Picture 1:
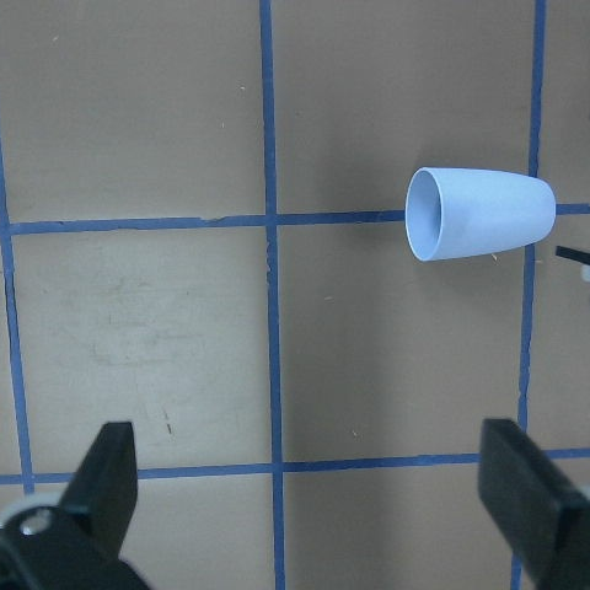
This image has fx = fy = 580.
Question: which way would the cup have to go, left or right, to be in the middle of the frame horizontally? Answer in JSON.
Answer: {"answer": "left"}

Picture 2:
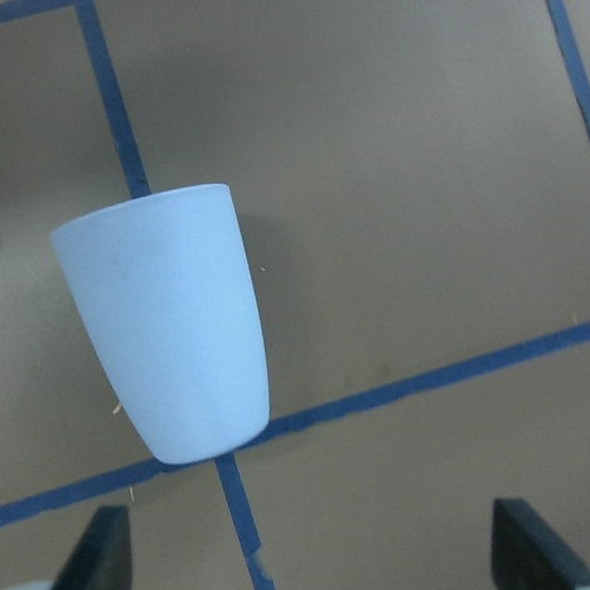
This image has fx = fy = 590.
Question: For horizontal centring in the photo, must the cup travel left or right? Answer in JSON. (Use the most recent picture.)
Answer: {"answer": "right"}

